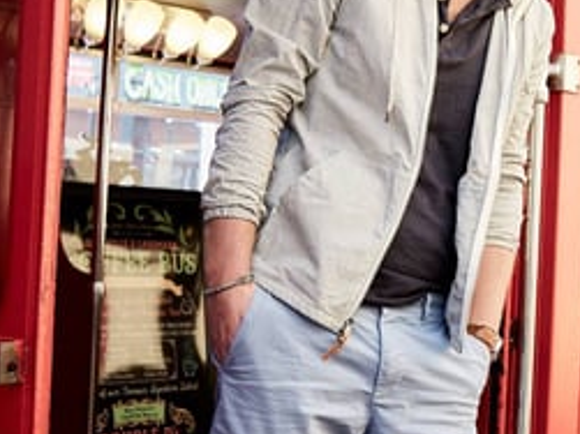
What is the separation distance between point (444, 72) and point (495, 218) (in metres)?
0.30

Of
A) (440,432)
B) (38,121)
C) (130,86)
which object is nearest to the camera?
(38,121)

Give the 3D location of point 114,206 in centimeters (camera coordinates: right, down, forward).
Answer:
(-56, -4, 408)

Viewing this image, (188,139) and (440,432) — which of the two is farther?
(188,139)

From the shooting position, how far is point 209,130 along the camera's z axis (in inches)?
181

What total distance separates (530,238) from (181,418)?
210cm

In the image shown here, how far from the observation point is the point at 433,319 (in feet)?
6.96

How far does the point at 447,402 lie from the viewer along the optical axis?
2127 millimetres

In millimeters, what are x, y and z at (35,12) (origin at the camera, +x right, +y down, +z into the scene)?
(-342, -280, 1723)

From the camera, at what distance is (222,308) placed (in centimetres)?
192

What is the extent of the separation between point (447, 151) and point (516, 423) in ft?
2.09

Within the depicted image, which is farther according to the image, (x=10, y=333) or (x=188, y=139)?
(x=188, y=139)

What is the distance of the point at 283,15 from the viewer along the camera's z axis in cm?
198

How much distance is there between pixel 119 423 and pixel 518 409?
1956 millimetres

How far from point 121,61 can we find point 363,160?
8.39 feet

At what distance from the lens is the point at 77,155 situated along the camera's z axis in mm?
4165

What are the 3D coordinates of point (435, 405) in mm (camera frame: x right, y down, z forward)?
(253, 328, 2111)

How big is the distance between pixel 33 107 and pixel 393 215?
61 centimetres

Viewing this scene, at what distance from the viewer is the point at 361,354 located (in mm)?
2046

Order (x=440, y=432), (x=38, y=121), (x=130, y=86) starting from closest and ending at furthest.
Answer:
(x=38, y=121) → (x=440, y=432) → (x=130, y=86)

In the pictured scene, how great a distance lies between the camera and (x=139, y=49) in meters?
4.52

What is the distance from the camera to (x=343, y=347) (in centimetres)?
202
